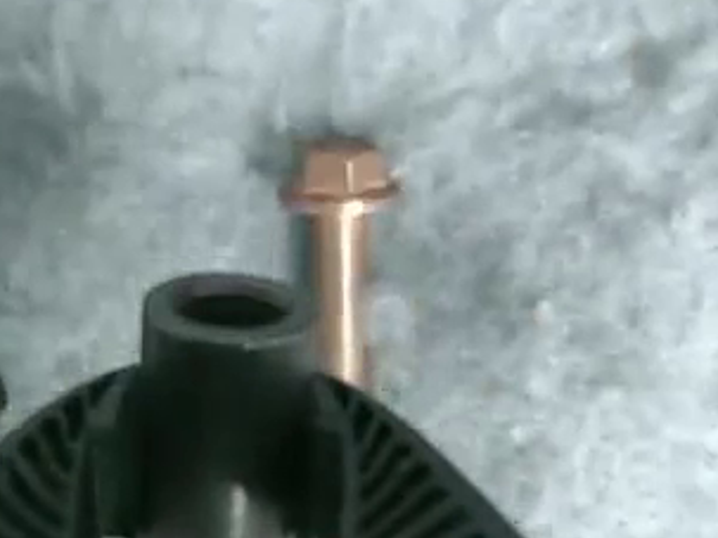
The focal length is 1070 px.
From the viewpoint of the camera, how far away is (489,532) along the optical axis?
0.100m

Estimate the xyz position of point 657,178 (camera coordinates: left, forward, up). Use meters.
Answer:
(-0.048, 0.176, 0.015)

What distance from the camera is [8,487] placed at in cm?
10.1

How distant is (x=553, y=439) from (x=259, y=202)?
6.4 cm

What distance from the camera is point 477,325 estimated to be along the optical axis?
0.602 ft

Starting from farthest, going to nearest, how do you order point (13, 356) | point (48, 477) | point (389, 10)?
point (13, 356) → point (389, 10) → point (48, 477)

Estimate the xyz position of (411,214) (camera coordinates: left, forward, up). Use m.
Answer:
(-0.009, 0.181, 0.009)

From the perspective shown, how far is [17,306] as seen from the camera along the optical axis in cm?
19.4

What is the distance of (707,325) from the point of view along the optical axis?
0.179 meters

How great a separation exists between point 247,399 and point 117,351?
3.43 inches

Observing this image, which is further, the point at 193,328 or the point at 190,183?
the point at 190,183

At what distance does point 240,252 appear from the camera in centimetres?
18.6

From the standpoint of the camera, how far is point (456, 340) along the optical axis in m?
0.185

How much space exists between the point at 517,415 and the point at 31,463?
0.100 m

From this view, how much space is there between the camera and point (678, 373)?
181 millimetres

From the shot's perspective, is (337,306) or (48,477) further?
(337,306)

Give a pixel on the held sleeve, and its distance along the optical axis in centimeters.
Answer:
[223,344], 11.1 centimeters

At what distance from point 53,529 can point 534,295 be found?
10.2 cm
